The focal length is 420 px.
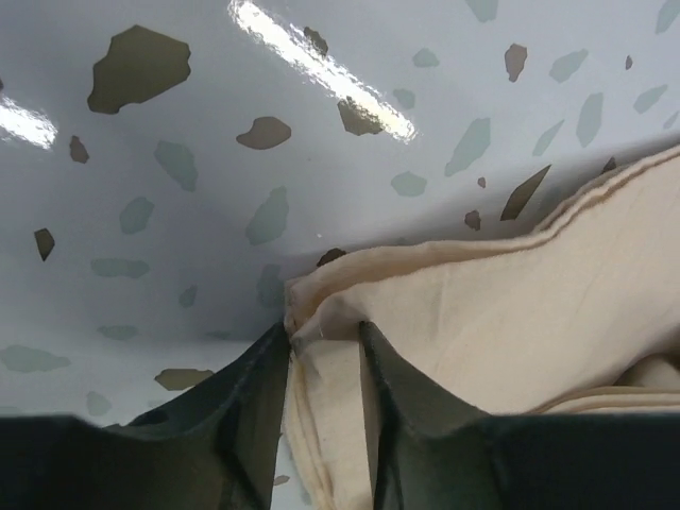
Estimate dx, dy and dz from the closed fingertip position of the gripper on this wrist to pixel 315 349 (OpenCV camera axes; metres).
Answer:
(-0.003, 0.009, 0.003)

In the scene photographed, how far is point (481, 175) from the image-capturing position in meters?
0.147

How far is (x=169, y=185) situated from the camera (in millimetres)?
107

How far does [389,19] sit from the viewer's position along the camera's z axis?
0.106 meters

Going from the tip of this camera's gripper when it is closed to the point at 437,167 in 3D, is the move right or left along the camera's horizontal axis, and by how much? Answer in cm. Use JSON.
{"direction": "right", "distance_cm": 3.8}

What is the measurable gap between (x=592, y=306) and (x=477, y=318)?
8.1cm

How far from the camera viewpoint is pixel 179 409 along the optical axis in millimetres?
75

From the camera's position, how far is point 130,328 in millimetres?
125

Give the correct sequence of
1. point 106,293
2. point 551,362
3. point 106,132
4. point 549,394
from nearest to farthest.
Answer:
1. point 106,132
2. point 106,293
3. point 551,362
4. point 549,394

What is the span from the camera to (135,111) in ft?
0.311

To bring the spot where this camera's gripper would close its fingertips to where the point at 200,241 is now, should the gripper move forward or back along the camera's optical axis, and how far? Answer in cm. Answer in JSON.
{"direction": "back", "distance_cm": 2.9}

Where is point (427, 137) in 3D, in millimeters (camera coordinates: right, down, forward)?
(25, -38, 130)

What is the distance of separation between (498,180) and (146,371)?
0.140m

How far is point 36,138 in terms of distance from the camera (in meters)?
0.090

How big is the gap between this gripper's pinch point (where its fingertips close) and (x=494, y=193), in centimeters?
8.0

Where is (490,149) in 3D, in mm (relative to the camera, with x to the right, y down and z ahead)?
(49, -38, 142)

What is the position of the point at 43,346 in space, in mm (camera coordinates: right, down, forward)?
(-87, 25, 117)

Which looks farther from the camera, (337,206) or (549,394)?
(549,394)

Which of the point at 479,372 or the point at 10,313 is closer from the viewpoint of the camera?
the point at 10,313

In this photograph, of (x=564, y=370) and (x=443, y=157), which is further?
(x=564, y=370)

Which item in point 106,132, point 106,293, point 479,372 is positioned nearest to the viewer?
point 106,132

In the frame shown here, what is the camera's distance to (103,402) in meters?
0.136

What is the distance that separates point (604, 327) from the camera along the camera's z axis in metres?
0.236

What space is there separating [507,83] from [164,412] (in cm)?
13.1

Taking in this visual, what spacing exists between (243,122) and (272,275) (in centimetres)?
5.0

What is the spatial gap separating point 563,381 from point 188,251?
0.794 ft

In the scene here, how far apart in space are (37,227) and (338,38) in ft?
0.288
